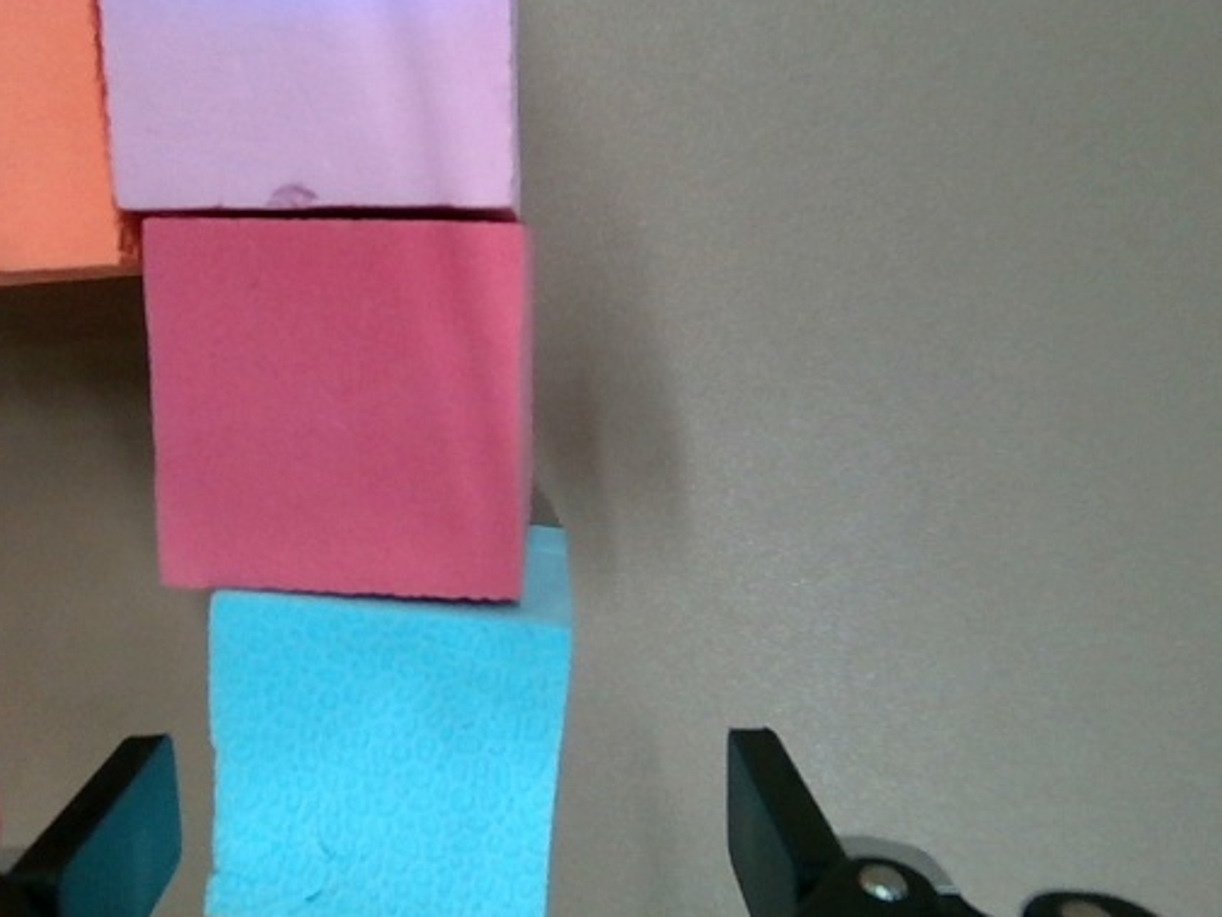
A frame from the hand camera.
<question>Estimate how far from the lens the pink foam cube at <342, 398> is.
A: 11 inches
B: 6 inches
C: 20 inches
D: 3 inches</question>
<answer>B</answer>
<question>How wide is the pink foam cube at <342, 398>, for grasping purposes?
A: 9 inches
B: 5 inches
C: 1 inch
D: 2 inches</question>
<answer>D</answer>
